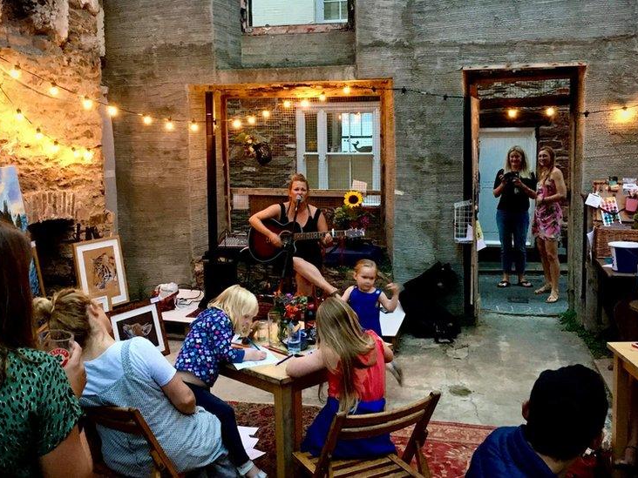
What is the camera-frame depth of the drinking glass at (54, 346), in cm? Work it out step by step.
Opposite edges: (63, 330), (63, 367)
Physical size across the view ~ 13.9 cm
Apparent size = 367 - 330 = 37 px
Focal length ~ 680 px
Depth = focal length * physical size / apparent size = 680 * 13.9 / 37 = 255.5 cm
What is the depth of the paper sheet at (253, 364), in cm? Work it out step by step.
Opposite edges: (232, 365), (279, 357)
Physical size across the view ~ 28.7 cm
Apparent size = sqrt((279 - 232)**2 + (365 - 357)**2) = 48 px
Depth = focal length * physical size / apparent size = 680 * 28.7 / 48 = 406.6 cm
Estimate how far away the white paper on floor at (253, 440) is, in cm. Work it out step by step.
Opposite edges: (245, 426), (255, 459)
Physical size across the view ~ 24.6 cm
Apparent size = sqrt((255 - 245)**2 + (459 - 426)**2) = 34 px
Depth = focal length * physical size / apparent size = 680 * 24.6 / 34 = 492.0 cm
